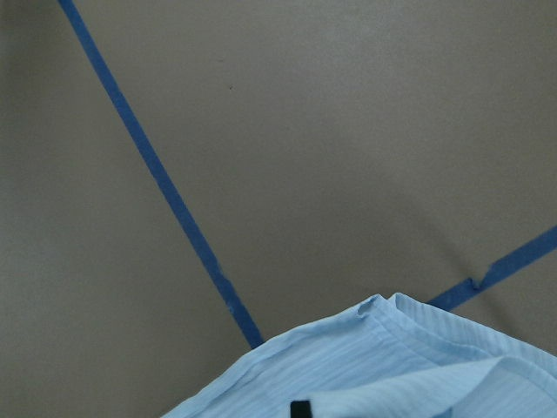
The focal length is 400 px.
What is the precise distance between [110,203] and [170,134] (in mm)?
65

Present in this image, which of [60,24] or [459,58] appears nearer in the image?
[459,58]

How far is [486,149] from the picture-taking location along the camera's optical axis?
22.6cm

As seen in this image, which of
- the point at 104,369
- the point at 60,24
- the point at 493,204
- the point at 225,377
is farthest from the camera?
the point at 60,24

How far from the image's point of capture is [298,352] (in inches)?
9.21

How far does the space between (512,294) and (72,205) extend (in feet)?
0.949

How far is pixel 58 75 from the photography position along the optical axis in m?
0.311

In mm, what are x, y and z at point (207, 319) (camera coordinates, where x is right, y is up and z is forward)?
(-46, -71, 255)

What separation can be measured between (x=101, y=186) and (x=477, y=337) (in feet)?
0.848

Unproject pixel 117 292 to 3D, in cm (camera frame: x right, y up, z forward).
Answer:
(-11.0, -5.8, 27.5)

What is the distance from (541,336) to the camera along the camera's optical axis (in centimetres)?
20.7

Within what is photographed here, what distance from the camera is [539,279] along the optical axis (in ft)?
0.691

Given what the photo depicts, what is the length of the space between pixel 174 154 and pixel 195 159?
0.054 ft

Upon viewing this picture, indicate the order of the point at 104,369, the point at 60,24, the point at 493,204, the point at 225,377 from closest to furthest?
the point at 493,204, the point at 225,377, the point at 104,369, the point at 60,24

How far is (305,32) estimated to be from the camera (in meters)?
0.263

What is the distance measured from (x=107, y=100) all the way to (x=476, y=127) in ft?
0.822

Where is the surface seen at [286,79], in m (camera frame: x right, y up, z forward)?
(0.005, 0.083, 0.262)

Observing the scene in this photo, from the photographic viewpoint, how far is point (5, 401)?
287 mm

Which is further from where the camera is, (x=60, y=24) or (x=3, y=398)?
(x=60, y=24)

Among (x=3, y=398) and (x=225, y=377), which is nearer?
(x=225, y=377)

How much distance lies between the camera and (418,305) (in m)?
0.222

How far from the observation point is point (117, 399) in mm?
265

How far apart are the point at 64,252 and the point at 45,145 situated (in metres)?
0.084
